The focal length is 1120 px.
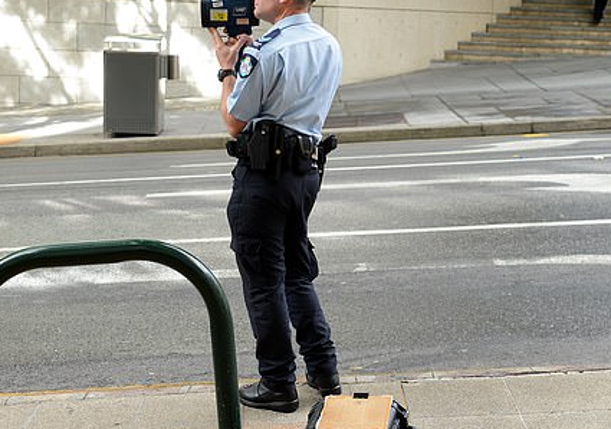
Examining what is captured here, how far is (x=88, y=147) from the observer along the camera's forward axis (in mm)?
15616

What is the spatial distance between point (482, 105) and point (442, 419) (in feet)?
42.0

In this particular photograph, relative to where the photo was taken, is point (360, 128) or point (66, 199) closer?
point (66, 199)

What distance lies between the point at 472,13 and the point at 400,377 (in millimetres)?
18923

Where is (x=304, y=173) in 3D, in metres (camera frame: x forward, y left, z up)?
(4.94, 0.01, 0.18)

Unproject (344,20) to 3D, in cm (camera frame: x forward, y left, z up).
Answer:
(2090, -73, 362)

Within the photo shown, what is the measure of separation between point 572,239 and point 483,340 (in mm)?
2524

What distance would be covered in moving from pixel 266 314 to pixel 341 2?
53.9 feet

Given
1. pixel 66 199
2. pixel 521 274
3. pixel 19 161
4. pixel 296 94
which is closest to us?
pixel 296 94

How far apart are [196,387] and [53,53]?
15.7 meters

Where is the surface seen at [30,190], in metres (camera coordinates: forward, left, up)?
(11.79, 2.92, 0.25)

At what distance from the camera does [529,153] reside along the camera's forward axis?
1305cm

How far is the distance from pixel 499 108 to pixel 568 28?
7642mm

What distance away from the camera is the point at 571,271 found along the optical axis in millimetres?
7714

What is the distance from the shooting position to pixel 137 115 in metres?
15.9

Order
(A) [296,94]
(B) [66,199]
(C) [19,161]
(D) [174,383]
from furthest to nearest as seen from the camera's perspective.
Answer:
(C) [19,161], (B) [66,199], (D) [174,383], (A) [296,94]

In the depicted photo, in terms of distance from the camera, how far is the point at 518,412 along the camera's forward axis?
483 centimetres

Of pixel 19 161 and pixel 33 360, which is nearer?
pixel 33 360

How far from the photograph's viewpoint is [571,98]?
17294 mm

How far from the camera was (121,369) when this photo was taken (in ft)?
19.9

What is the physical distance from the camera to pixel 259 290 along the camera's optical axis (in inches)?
194

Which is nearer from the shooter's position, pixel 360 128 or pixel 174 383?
pixel 174 383

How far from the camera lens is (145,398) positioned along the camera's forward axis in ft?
17.2
